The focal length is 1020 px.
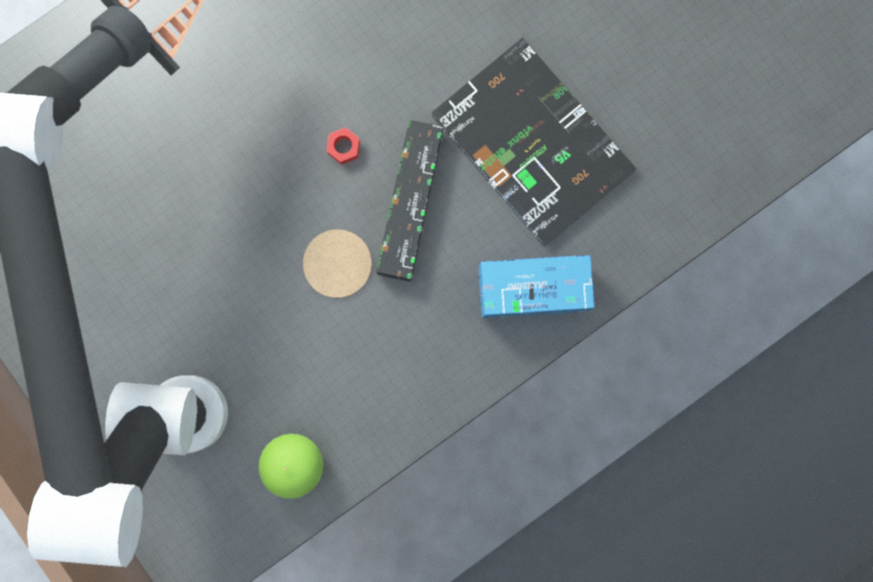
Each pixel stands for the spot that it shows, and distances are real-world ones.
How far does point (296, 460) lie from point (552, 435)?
0.99 m

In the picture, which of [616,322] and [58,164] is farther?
[616,322]

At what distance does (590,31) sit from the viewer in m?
1.33

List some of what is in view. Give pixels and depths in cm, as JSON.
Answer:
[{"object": "nut", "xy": [336, 139], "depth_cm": 129.9}]

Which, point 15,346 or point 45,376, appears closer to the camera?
point 45,376

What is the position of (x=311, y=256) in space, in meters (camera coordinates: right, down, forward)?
(-0.160, -0.044, 1.298)

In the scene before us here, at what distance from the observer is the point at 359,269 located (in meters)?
1.30

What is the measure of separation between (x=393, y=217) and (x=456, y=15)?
0.29m

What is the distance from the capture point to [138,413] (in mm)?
1062

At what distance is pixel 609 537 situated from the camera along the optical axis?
5.106 feet

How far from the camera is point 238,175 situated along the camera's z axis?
1311 mm

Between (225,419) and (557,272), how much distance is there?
45.0 cm

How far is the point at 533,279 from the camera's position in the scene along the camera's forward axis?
48.44 inches

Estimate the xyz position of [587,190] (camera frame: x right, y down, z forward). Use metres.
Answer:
(0.193, -0.128, 1.296)

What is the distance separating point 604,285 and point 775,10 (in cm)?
42.8

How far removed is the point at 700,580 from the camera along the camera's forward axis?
1128 mm

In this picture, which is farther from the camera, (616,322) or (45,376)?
(616,322)

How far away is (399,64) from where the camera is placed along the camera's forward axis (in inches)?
52.14
